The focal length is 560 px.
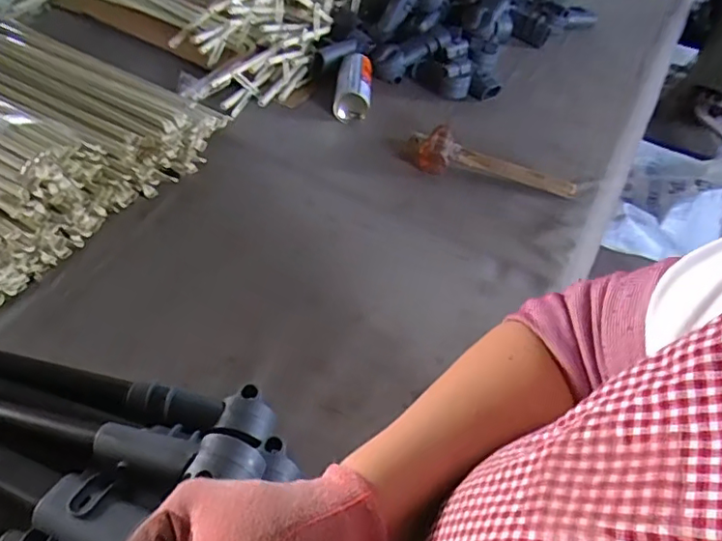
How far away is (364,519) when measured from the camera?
26.5 centimetres

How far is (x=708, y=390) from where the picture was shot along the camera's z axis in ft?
0.658

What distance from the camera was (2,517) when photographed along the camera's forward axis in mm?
516

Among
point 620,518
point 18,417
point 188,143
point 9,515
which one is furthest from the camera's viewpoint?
point 188,143

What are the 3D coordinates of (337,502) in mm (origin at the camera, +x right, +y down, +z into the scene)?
(-11, 110, 267)

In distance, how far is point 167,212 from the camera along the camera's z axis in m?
0.865

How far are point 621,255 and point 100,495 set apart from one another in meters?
1.903

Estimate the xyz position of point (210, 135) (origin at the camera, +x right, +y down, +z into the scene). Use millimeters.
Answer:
(-267, -238, 979)

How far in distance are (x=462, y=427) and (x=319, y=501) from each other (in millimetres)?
91

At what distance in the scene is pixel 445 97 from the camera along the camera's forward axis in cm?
120.5

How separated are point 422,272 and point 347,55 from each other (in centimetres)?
54.5

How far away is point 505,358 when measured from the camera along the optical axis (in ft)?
1.105

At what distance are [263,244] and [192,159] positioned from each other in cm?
25.5

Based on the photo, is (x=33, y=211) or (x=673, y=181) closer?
(x=33, y=211)

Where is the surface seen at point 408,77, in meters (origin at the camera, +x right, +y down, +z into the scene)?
(0.099, -0.409, 1.199)

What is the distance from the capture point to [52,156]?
0.709 metres

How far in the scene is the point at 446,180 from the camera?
3.186ft

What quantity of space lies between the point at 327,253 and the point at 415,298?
0.478 ft

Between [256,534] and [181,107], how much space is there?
840mm

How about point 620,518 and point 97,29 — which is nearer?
point 620,518

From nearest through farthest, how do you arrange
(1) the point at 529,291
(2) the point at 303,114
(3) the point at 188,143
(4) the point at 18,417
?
(4) the point at 18,417 → (1) the point at 529,291 → (3) the point at 188,143 → (2) the point at 303,114

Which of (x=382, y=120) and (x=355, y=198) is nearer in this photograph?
(x=355, y=198)

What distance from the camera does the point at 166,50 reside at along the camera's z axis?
116.9 centimetres
